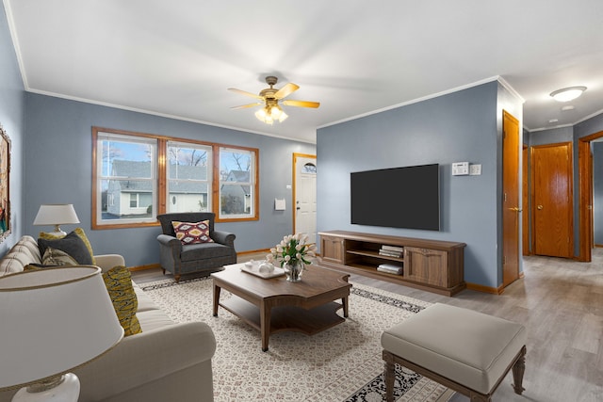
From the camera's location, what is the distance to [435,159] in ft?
13.1

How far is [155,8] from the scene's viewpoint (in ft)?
7.25

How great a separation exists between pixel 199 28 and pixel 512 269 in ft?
14.8

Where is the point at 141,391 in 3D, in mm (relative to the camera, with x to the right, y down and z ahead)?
(-605, 721, 1127)

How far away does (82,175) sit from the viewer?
4.21m

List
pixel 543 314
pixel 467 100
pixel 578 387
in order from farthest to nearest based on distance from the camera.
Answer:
1. pixel 467 100
2. pixel 543 314
3. pixel 578 387

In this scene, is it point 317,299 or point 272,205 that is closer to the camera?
point 317,299

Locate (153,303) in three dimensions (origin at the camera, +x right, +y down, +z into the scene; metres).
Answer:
(-1.06, 0.73, 2.12)

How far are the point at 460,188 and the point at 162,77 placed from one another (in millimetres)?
3836

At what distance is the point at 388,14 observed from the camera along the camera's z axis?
2.27 meters

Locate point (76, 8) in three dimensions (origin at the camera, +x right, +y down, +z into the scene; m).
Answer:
(-1.69, -1.44, 2.23)

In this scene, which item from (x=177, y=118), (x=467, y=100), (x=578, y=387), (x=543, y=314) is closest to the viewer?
(x=578, y=387)

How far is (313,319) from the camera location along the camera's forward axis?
8.13ft

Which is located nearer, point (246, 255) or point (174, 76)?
point (174, 76)

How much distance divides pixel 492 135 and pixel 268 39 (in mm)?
2745

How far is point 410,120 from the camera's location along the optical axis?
429 cm

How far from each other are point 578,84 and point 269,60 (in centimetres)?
370

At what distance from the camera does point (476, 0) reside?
213 centimetres

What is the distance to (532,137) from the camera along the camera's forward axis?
591cm

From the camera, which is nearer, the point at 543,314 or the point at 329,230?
the point at 543,314

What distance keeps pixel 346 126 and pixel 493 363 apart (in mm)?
4399

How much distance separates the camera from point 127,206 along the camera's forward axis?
466cm

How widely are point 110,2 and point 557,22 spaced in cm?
341
